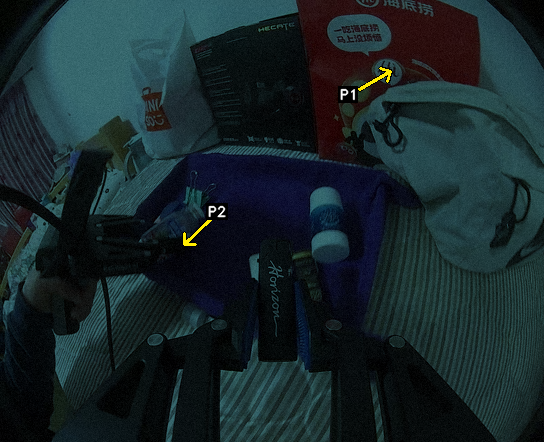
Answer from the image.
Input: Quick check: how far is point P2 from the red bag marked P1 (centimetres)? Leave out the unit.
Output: 31.1
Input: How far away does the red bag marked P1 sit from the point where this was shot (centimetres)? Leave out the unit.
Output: 15.7
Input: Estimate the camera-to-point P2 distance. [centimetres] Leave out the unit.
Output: 22.1
